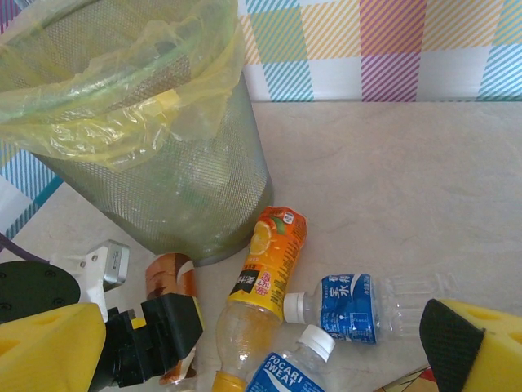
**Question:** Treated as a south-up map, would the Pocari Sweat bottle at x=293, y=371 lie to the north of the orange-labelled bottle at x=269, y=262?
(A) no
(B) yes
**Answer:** B

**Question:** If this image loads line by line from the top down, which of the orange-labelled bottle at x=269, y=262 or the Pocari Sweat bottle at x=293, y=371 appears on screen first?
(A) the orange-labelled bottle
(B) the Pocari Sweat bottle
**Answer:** A

